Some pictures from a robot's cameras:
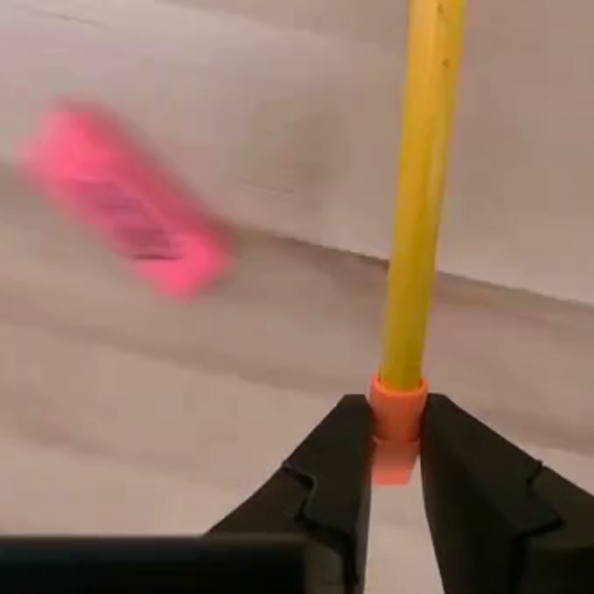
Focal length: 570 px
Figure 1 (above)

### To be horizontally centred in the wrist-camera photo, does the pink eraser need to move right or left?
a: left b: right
b: right

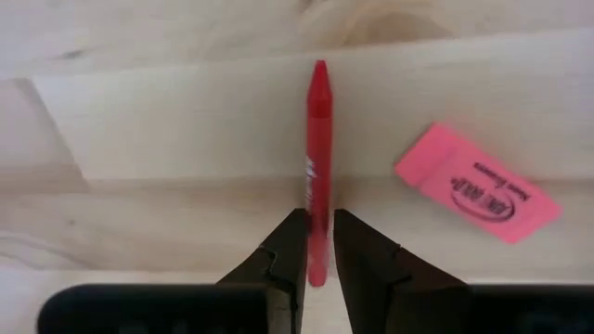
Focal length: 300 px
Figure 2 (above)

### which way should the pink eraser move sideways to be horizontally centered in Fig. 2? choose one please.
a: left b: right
a: left

